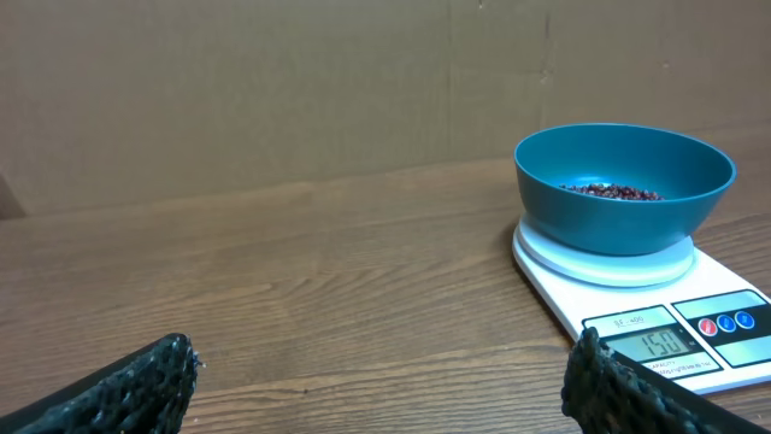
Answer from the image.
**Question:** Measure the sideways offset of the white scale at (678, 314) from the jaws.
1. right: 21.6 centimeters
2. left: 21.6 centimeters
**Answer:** 1

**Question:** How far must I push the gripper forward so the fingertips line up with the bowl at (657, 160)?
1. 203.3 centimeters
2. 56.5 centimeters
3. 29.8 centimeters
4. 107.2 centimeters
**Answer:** 3

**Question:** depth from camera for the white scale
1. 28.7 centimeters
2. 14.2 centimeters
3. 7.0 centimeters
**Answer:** 1

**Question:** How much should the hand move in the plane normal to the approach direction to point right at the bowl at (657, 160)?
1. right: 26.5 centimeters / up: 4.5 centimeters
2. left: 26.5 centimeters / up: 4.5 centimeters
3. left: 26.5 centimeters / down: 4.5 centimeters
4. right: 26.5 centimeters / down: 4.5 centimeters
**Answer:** 4

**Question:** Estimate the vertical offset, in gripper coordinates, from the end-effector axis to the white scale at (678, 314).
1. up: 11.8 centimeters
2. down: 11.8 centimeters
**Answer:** 2

